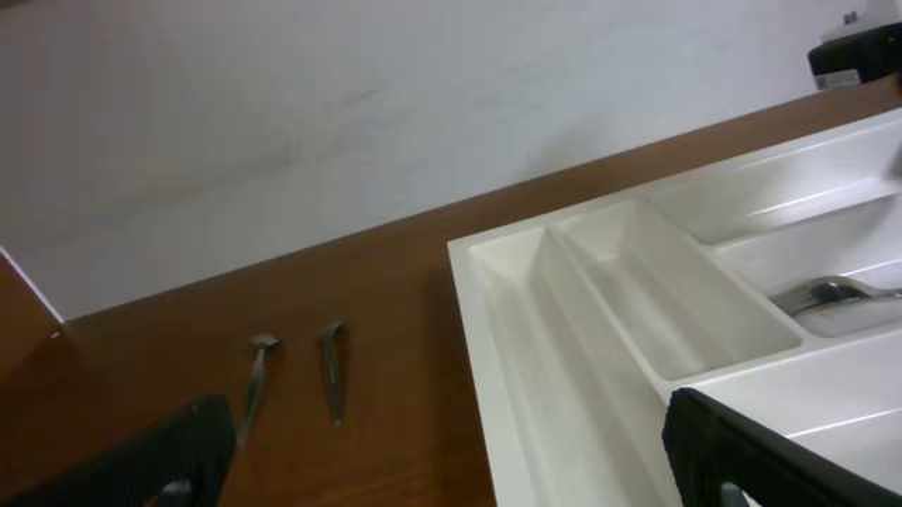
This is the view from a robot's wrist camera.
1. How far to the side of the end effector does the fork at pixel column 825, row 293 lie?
25.6 centimeters right.
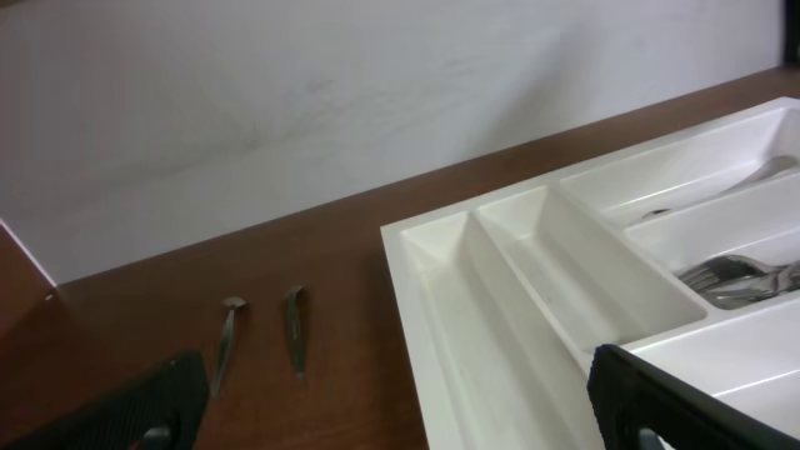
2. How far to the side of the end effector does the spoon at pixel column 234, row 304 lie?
18.6 centimeters left.
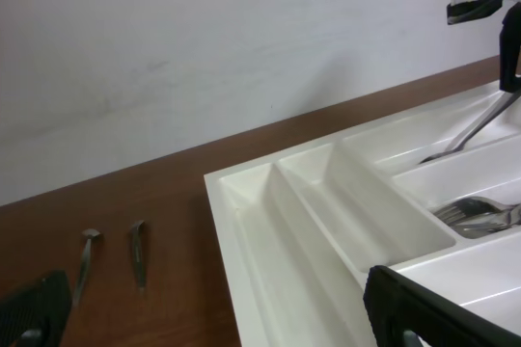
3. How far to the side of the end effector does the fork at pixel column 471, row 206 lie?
24.1 centimeters right.
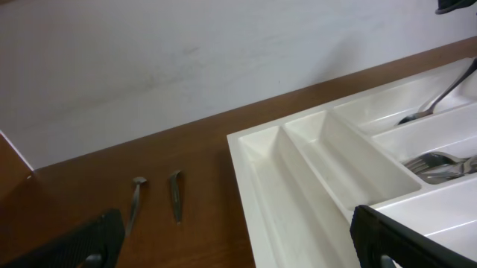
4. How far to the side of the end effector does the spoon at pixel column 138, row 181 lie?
18.9 centimeters left.
